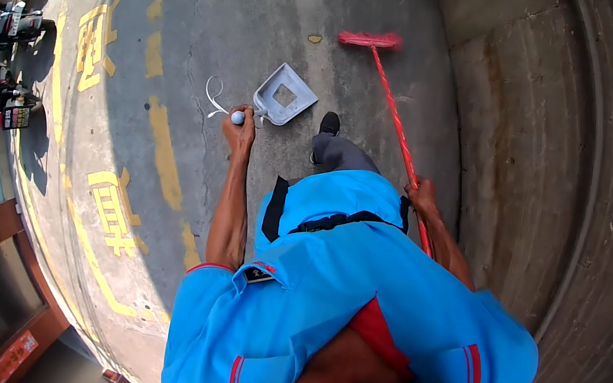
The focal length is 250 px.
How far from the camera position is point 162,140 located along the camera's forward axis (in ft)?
4.237

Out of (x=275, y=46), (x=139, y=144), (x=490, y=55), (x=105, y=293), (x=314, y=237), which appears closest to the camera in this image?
(x=314, y=237)

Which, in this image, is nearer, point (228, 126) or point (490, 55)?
point (228, 126)

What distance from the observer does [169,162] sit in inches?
52.35

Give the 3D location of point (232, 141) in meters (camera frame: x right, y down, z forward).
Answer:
(-0.163, -0.109, 0.532)

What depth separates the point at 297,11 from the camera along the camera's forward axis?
1.124 meters

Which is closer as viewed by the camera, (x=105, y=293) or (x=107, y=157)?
(x=107, y=157)

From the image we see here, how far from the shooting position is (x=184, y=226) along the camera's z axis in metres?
1.419

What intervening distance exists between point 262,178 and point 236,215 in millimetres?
925

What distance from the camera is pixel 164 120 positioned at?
1265 mm

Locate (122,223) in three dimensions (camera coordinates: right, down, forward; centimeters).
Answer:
(-129.7, 26.1, 143.8)

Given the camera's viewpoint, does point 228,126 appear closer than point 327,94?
Yes

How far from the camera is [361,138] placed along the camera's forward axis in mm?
1307

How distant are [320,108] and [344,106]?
12.9 centimetres

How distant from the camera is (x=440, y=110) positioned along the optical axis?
1241 mm

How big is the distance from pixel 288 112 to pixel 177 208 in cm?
87.1

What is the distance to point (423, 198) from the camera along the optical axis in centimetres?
55.2

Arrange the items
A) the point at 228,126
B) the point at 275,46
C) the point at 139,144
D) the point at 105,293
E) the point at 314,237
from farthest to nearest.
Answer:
1. the point at 105,293
2. the point at 139,144
3. the point at 275,46
4. the point at 228,126
5. the point at 314,237

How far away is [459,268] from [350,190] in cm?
28.2

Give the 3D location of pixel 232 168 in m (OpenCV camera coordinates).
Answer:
(-0.153, -0.047, 0.511)

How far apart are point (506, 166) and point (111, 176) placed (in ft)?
7.620

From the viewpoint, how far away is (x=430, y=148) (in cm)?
130.8

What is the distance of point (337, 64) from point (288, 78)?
276 mm
